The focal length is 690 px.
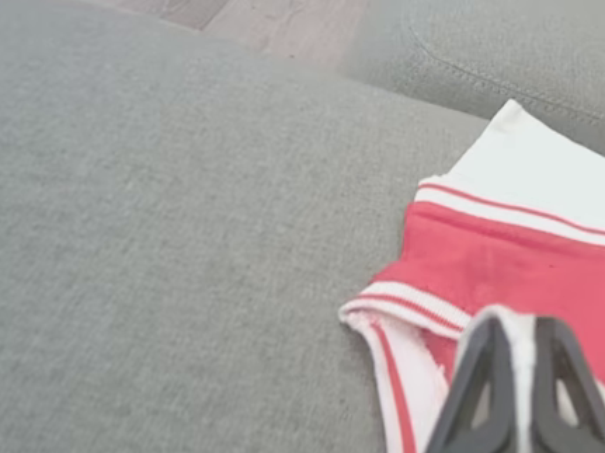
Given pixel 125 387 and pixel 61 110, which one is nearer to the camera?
pixel 125 387

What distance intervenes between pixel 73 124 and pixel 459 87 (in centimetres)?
30.9

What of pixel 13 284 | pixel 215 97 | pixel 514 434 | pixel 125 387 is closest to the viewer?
pixel 514 434

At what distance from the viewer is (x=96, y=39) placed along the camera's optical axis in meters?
0.366

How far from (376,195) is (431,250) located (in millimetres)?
47

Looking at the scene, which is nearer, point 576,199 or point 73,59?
point 576,199

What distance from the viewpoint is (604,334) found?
224 millimetres

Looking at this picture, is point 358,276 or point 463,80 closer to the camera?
point 358,276

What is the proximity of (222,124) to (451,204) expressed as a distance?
104 mm

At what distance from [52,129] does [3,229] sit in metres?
0.061

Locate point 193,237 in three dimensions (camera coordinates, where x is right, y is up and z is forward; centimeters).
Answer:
(-3.4, -0.4, 24.9)

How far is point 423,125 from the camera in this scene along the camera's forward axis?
0.352 meters

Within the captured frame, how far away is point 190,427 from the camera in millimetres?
189

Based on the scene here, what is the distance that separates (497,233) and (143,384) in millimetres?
135

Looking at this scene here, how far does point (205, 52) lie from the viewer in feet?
1.237

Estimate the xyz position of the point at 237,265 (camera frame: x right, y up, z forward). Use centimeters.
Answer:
(-2.0, -1.3, 23.9)

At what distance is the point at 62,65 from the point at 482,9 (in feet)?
1.205

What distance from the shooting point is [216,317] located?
0.220 metres

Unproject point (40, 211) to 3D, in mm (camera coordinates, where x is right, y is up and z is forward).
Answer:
(-80, 4, 251)

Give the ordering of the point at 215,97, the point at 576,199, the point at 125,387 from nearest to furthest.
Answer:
the point at 125,387, the point at 576,199, the point at 215,97

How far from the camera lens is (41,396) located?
0.194 metres

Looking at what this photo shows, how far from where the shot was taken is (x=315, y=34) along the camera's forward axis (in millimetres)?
1331

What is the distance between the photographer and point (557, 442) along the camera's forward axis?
7.2cm
